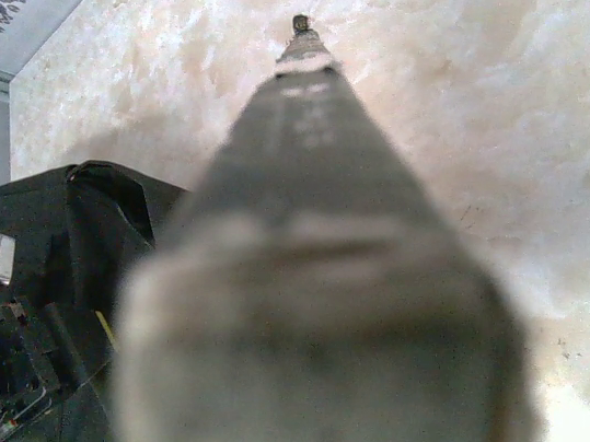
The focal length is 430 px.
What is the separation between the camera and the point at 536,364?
0.733 ft

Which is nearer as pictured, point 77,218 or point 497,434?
point 497,434

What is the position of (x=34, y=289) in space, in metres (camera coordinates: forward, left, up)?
(0.375, 0.222, -0.059)

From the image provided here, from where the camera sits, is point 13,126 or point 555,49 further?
point 13,126

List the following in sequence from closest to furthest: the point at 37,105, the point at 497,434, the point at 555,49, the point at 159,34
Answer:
the point at 497,434
the point at 555,49
the point at 159,34
the point at 37,105

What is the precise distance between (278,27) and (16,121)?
582 mm

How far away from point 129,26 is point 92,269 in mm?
329

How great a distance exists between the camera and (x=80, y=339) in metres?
0.284

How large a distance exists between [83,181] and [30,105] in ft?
1.439

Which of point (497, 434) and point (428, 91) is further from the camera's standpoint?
point (428, 91)

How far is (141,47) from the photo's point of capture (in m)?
0.516

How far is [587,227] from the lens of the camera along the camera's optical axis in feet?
0.708

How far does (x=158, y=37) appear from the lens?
0.496 metres

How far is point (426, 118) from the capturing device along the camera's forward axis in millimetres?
280

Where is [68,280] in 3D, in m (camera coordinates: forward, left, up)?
(0.369, 0.191, -0.051)

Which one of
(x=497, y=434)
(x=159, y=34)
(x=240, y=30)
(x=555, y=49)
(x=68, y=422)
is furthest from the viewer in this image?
(x=159, y=34)

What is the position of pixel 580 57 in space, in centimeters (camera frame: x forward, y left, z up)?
(22.7, -15.5, 8.9)

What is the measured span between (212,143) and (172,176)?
67 millimetres

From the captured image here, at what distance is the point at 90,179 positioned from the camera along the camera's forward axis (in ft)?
1.255

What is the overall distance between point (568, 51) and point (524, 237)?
4.14 inches

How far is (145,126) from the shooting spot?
49.5 centimetres

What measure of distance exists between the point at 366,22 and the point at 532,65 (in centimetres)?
12.7

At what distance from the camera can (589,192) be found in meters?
0.217
